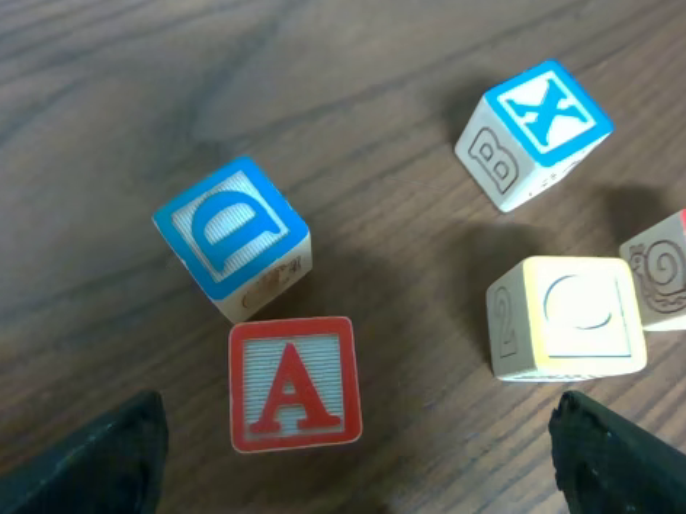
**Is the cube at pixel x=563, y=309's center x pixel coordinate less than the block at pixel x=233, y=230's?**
no

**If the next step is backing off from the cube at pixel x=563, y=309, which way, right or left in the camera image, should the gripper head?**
left

